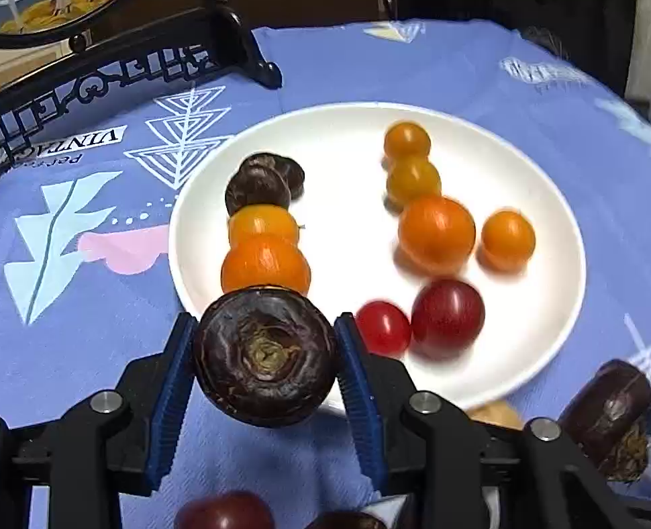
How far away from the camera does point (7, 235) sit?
27.6 cm

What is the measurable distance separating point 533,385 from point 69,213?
0.354 m

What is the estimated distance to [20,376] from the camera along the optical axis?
19.5cm

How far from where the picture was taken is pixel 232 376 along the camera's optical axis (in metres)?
0.104

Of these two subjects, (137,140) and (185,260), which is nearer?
(185,260)

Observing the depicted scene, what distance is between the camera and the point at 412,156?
267 millimetres

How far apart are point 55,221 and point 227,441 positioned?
23.4 centimetres

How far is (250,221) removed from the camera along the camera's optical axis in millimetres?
224

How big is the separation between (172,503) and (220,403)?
102 mm

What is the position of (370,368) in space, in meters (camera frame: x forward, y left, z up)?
(0.098, -0.011, -0.025)

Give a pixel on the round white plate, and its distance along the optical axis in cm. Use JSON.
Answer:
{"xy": [539, 184], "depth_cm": 26.3}

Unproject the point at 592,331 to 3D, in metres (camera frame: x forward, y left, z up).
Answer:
(0.217, -0.168, -0.045)

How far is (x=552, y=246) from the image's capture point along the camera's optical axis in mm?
239

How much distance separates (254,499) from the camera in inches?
5.56

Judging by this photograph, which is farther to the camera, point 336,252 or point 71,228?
point 71,228

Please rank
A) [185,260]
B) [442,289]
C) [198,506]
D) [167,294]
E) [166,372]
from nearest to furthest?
[166,372], [198,506], [442,289], [185,260], [167,294]

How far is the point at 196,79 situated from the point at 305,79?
0.462ft

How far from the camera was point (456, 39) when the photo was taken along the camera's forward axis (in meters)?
0.519
